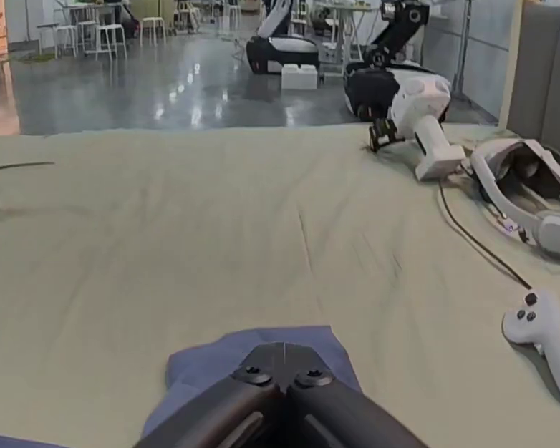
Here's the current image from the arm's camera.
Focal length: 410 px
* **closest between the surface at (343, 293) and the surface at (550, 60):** surface at (343, 293)
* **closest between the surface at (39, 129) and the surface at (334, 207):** surface at (334, 207)
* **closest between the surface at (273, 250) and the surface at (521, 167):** surface at (273, 250)
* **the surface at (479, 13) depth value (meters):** 2.658
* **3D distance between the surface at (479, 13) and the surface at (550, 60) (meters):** 2.506
